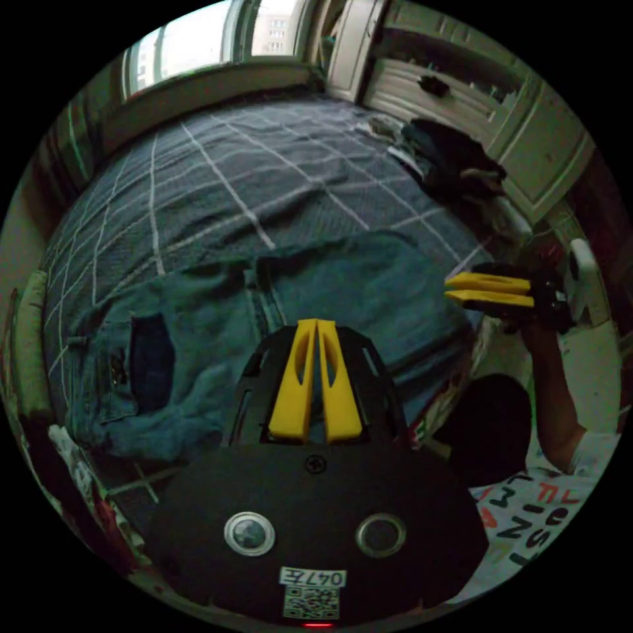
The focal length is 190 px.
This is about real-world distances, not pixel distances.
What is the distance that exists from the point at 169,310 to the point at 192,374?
3.73 inches

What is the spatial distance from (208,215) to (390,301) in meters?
0.38

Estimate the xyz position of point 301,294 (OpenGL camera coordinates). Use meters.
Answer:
(-0.026, 0.038, -0.259)

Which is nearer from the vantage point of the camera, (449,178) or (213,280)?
(213,280)

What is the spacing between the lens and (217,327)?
219mm

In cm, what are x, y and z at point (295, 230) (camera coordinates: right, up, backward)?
(-4.5, 16.8, -31.7)

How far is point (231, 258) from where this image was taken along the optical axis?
24.6 cm

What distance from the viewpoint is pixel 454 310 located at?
0.916ft

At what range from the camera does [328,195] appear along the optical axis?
1.212 ft

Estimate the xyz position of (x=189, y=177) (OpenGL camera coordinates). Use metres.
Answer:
(-0.353, 0.388, -0.333)

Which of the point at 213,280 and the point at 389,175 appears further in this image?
the point at 389,175

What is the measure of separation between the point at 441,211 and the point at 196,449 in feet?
2.48

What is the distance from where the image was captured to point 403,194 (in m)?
0.44

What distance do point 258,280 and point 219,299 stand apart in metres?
0.06

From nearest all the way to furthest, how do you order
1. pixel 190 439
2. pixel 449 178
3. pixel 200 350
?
1. pixel 190 439
2. pixel 200 350
3. pixel 449 178

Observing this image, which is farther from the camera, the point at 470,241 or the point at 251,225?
the point at 470,241

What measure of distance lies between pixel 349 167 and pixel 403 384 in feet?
1.94

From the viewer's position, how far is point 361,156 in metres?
0.49

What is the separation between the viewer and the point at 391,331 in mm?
260

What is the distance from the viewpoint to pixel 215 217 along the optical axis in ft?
0.98

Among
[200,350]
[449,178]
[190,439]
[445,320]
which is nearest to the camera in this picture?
[190,439]

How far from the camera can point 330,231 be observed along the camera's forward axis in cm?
33.0

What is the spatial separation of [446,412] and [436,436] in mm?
45
